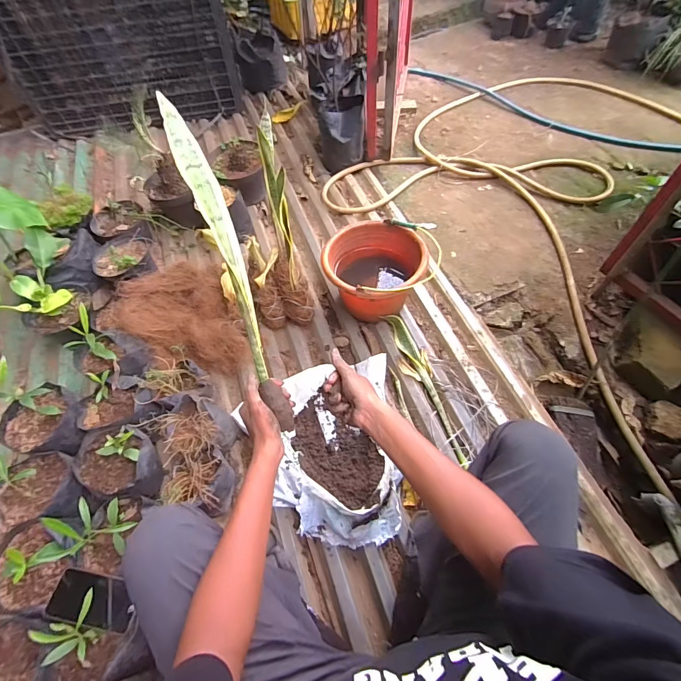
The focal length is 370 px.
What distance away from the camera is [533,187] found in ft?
4.588

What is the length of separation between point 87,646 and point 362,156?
1596mm

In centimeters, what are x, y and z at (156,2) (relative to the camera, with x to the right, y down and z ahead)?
(-72.8, -133.3, 145.9)

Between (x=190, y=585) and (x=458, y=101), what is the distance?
212.7 cm

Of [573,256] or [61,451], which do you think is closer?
[61,451]

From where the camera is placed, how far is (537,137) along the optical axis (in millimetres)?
1634

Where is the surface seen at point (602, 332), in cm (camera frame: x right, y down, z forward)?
(73.0, -2.2, 102.8)

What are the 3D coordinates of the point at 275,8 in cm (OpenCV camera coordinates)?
(-38.4, -196.4, 218.8)

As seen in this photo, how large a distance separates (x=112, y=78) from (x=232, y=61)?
0.511 metres

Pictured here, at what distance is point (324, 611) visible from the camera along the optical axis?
2.457 feet

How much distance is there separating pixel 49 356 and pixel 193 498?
28.14 inches

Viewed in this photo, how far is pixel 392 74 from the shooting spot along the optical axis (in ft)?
4.007

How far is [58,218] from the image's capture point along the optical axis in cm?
116.5

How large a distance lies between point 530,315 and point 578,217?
1.682ft

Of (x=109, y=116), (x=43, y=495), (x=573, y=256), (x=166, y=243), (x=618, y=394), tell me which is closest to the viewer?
(x=43, y=495)

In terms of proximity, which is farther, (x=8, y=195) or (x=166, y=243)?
(x=166, y=243)

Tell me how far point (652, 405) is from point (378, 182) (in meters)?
1.119

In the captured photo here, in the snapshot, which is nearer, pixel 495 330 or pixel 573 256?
pixel 495 330

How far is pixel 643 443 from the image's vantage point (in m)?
0.867

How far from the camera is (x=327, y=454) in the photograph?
886mm

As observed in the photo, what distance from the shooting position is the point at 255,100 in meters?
1.881

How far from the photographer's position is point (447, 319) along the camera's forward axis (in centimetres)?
109.9

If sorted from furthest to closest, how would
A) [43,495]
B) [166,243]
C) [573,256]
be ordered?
[166,243]
[573,256]
[43,495]
